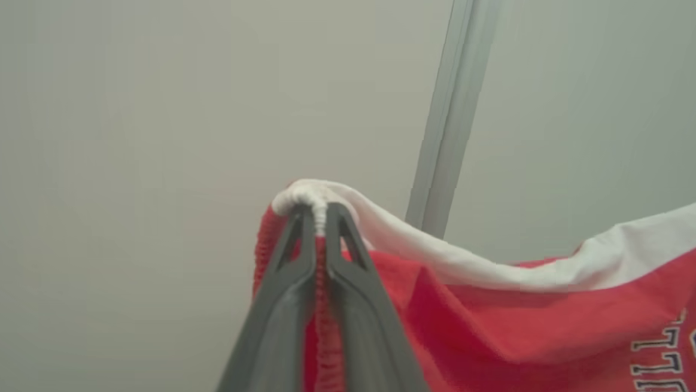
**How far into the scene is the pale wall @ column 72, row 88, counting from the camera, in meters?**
0.300 meters.

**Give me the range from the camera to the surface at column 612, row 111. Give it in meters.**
0.580 meters.

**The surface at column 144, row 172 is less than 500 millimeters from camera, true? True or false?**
True.

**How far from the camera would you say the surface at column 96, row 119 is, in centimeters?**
31.4 centimeters.

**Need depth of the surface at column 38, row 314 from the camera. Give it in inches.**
13.3 inches.

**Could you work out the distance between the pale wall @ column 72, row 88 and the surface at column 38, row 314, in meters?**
0.222 meters.

